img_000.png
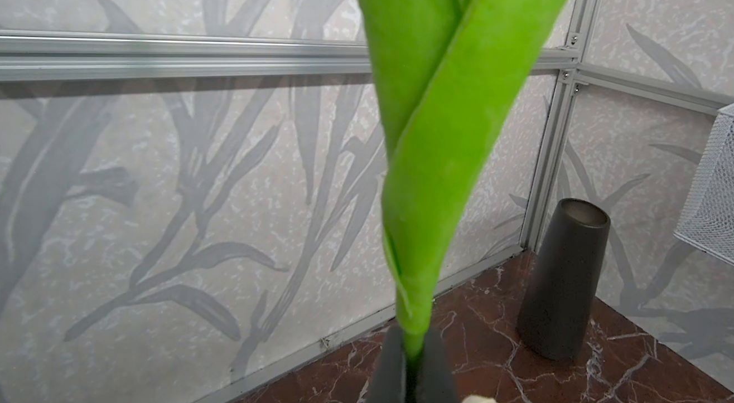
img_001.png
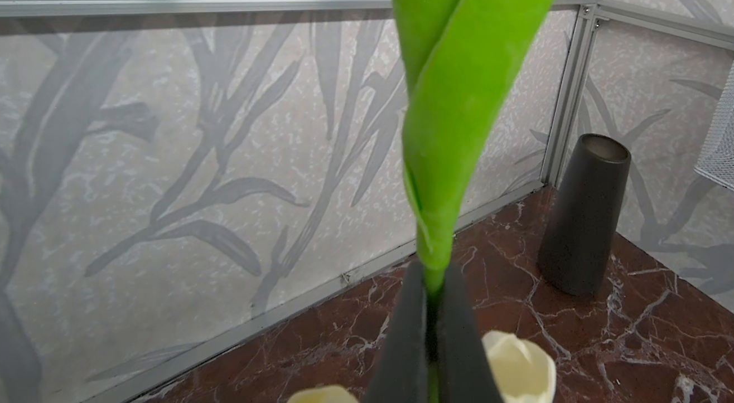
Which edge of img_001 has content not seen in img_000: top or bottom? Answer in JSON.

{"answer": "bottom"}

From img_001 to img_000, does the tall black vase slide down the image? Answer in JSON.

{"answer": "yes"}

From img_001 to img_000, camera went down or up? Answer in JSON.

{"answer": "up"}

